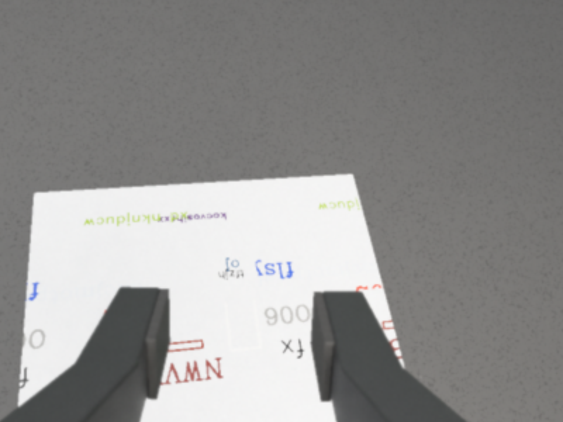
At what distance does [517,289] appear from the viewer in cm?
38.1

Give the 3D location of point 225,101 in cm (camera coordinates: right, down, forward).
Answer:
(-4.1, -8.0, 42.4)

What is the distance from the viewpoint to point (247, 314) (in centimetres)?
34.6

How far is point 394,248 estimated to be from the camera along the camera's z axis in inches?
15.07

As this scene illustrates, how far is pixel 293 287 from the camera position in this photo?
1.176 ft

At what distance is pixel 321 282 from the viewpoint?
0.363 metres

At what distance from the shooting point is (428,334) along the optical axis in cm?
35.7

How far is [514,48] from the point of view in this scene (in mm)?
497

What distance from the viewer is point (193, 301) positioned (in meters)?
0.345

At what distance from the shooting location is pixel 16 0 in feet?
1.463

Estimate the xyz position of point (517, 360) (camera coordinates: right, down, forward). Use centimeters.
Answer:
(13.8, 8.8, 35.6)
